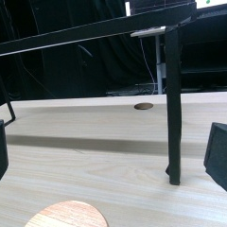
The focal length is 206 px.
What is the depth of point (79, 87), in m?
1.934
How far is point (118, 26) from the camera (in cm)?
21.4
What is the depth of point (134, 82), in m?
2.416
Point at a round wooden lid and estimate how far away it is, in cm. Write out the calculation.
Position in the image: (68, 215)
Endpoints: (36, 213), (101, 213)
Size in the image = 101 - 36 = 65 px
Actual size ≈ 5.3 cm
Distance = focal length × actual size / size in the image = 206 × 5.3 / 65 = 16.8 cm
